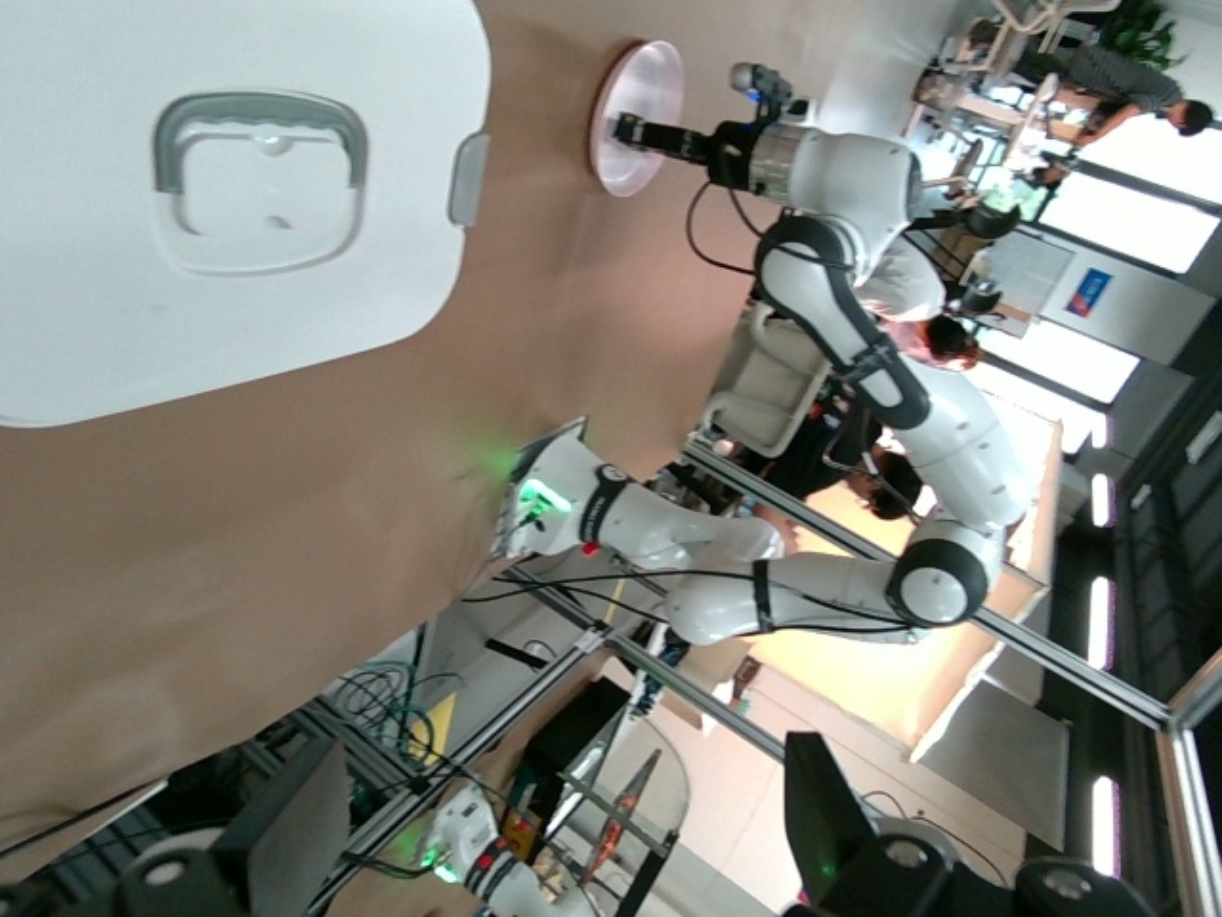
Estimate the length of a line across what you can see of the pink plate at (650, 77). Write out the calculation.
Real size ≈ 18.3 cm
Edge pixels: (607, 191), (663, 41)
Apparent size = √((663 − 607)² + (191 − 41)²) = 160 px
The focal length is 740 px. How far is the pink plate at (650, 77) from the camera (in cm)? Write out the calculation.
Distance = focal length × real size ÷ apparent size = 740 × 18.3 ÷ 160 = 84.6 cm
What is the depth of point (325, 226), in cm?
44.0
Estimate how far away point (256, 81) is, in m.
0.36
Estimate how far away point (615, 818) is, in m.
1.82
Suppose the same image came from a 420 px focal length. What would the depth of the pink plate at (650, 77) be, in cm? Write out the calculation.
Distance = focal length × real size ÷ apparent size = 420 × 18.3 ÷ 160 = 48.0 cm
